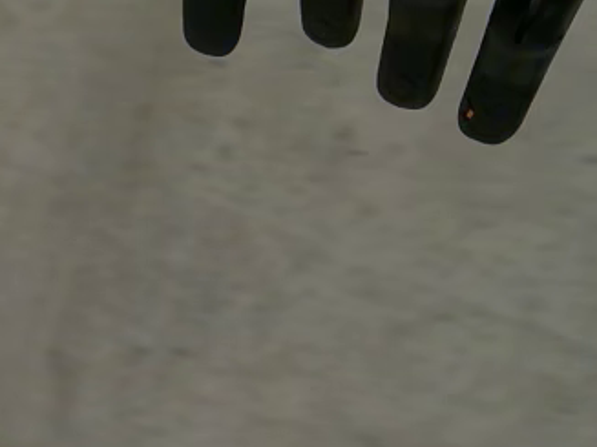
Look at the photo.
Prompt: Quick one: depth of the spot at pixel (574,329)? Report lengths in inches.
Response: 24.4in

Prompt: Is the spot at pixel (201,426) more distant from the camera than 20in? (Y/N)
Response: Y

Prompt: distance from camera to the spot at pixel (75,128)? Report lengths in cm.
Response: 67.0cm

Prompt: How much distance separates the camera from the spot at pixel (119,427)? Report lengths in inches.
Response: 25.8in

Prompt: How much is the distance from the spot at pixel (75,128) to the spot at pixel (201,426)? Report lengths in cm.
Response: 30.4cm

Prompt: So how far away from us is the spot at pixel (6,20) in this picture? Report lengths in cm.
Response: 68.0cm

